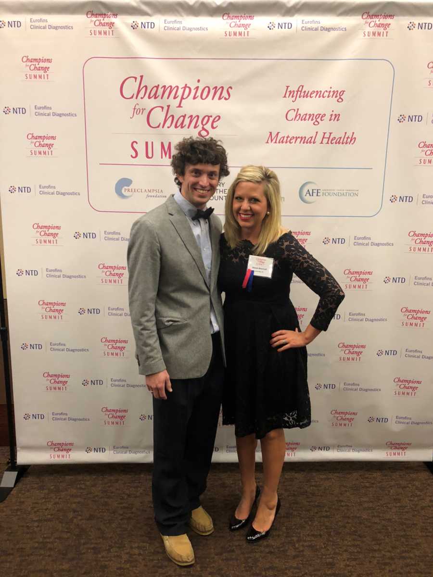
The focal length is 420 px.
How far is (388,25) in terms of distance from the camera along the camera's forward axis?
2135 mm

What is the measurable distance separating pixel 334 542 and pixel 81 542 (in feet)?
3.90

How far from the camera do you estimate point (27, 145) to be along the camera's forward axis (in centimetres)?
221

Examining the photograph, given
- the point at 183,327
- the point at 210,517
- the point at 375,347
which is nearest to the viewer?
the point at 183,327

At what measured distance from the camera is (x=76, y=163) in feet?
7.32

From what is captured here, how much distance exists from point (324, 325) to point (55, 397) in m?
1.63

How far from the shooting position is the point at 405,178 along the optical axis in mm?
2271

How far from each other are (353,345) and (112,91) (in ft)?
6.31

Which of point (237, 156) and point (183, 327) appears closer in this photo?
point (183, 327)

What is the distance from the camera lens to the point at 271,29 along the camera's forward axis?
212cm

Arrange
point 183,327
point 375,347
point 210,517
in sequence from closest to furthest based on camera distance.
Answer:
1. point 183,327
2. point 210,517
3. point 375,347

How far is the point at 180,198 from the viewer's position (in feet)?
5.60

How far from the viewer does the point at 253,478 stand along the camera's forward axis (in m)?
2.08

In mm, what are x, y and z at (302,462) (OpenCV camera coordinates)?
(547, 1102, 2658)

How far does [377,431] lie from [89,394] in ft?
5.71

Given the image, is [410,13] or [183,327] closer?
[183,327]

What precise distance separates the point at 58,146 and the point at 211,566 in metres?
2.16

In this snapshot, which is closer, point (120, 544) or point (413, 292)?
point (120, 544)

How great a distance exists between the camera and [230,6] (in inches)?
82.7

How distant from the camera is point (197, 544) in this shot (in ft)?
6.43

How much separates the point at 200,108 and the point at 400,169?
1.12 meters

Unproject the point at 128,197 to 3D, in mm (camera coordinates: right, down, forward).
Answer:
(-475, -490, 2268)

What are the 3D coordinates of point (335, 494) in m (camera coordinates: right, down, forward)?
(0.66, 1.15, 2.35)
